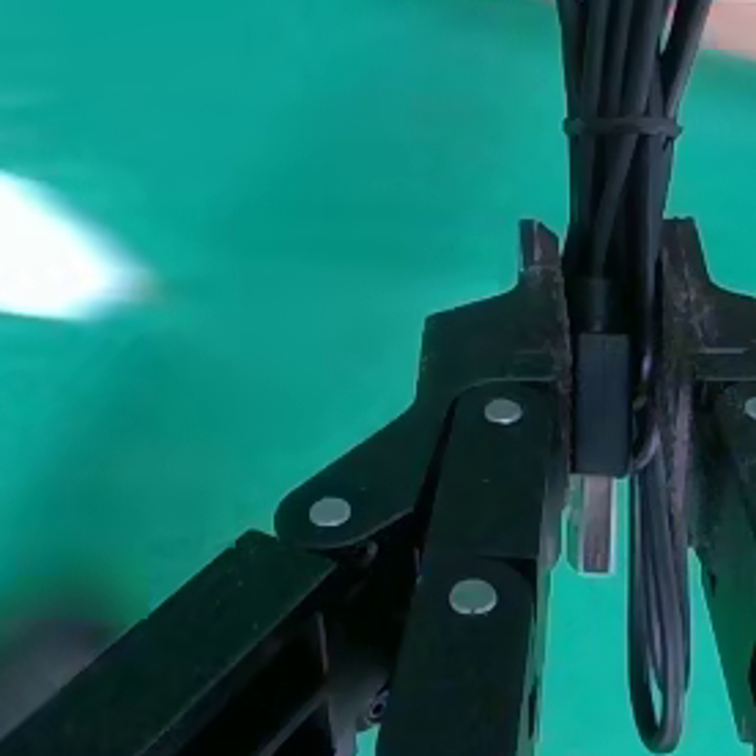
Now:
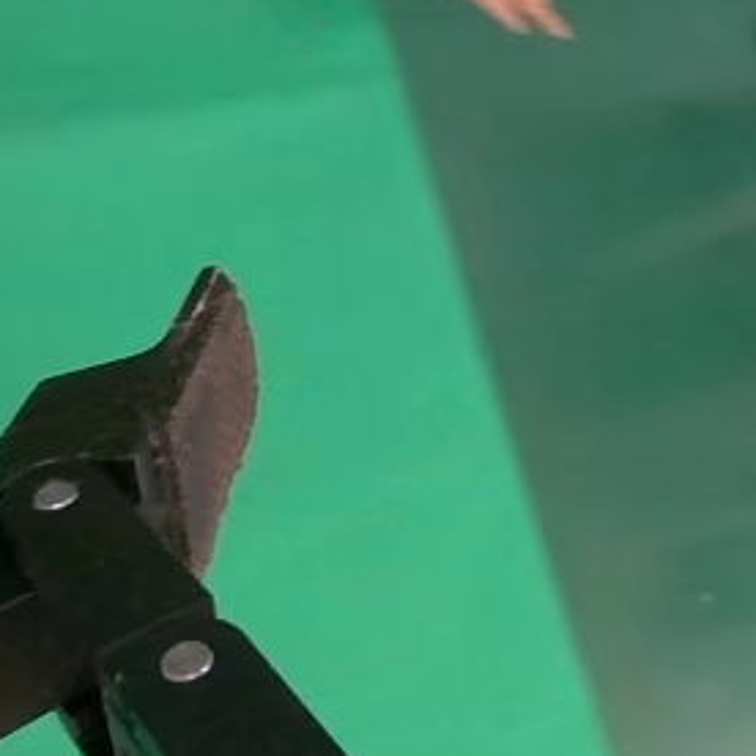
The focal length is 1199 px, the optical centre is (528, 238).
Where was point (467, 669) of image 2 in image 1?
out of view
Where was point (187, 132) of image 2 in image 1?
out of view
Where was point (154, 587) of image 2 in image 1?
on the gripper
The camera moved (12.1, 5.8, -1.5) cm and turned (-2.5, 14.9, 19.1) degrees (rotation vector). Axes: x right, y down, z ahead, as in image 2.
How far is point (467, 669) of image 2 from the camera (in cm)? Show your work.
In image 1: out of view, so can't triangulate
Depth ≈ 41.5 cm
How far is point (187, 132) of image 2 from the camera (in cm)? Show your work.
In image 1: out of view, so can't triangulate
Depth ≈ 40.0 cm
